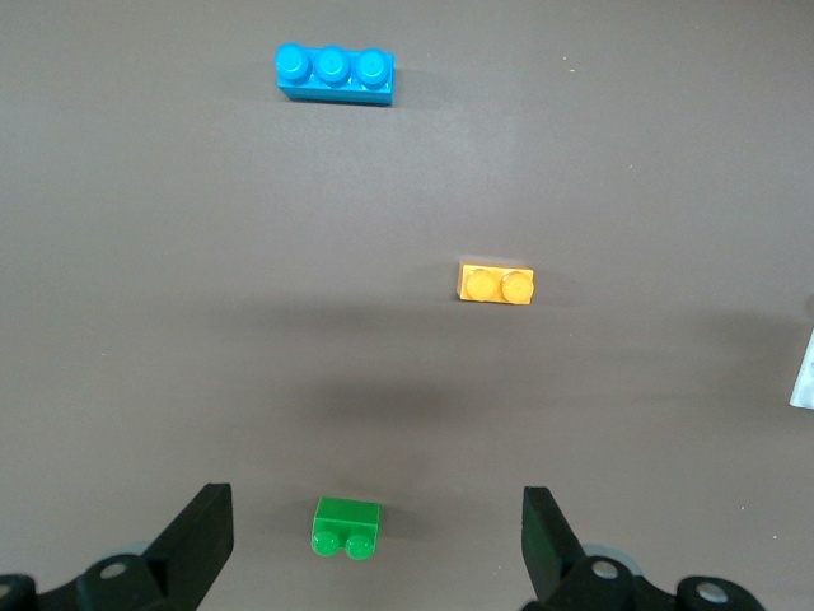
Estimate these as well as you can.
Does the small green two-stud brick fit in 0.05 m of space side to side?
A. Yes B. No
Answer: B.
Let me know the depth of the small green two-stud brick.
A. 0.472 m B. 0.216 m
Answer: A.
